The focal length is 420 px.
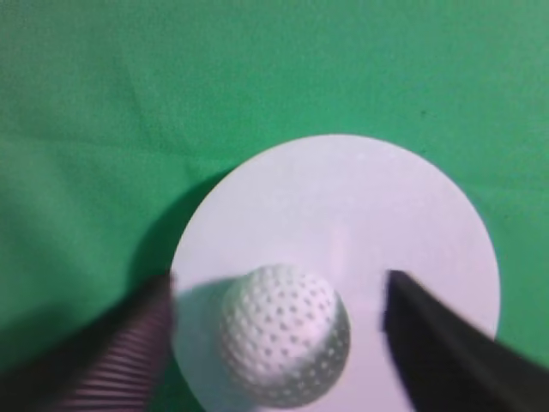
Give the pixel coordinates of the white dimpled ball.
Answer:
[283, 339]

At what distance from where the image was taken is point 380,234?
0.526 ft

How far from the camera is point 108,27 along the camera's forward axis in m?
0.185

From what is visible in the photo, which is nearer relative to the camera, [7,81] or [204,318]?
[204,318]

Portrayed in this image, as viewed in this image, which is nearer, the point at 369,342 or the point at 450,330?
the point at 450,330

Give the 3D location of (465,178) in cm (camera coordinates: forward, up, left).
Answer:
(16.5, 0.5, -7.4)

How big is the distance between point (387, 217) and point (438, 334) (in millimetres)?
78

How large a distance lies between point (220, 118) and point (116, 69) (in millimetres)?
51

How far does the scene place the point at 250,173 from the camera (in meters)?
0.159

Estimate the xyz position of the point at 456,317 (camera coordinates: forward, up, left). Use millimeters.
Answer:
(92, -27, -39)

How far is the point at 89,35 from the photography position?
0.608ft

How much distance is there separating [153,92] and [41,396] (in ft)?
0.458

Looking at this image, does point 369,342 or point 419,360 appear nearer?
point 419,360

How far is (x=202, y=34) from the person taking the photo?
0.591 ft

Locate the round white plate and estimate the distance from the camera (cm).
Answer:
[360,197], 16.0 cm

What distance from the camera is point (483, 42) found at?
0.552 feet

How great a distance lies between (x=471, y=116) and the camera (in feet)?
0.547

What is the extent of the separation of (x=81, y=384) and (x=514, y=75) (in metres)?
0.176

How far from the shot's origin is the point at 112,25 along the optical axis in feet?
0.605
